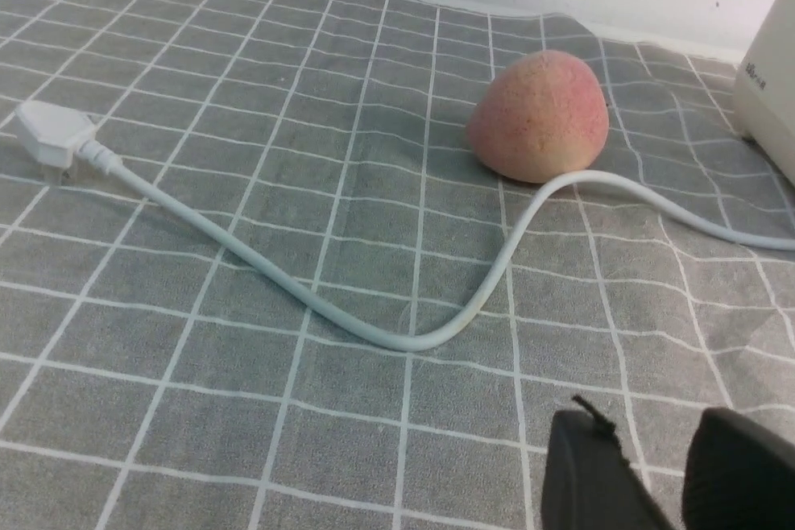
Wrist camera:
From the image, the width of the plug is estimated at 3.1 centimetres.
